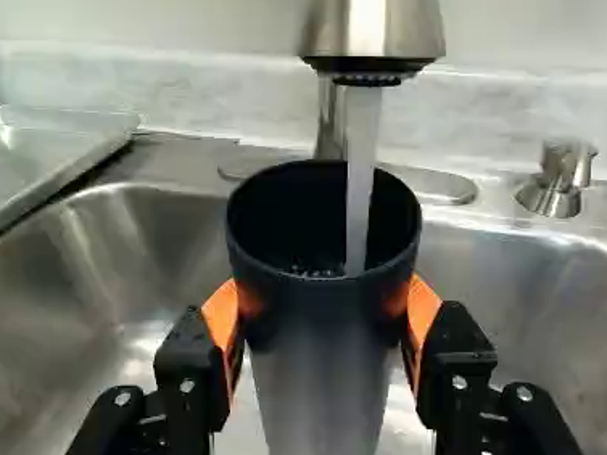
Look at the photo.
Give me the range from the camera to the spot at x=478, y=368. (in inches) Just the number. -> 4.9
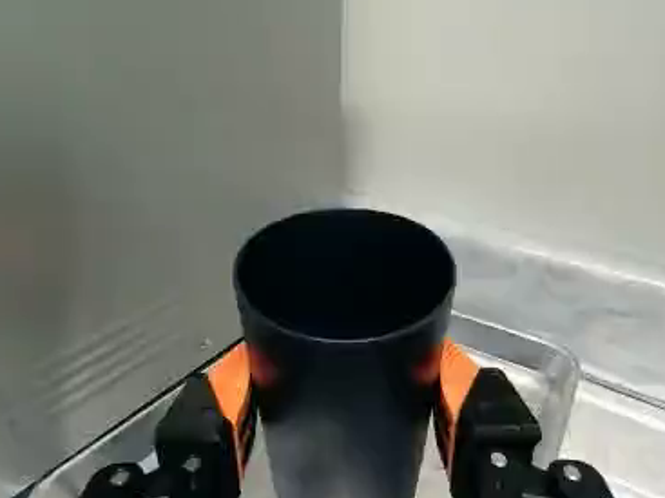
Give me the range from the camera to the shallow tray near x=562, y=413. (in inches) Just the number. -> 11.6
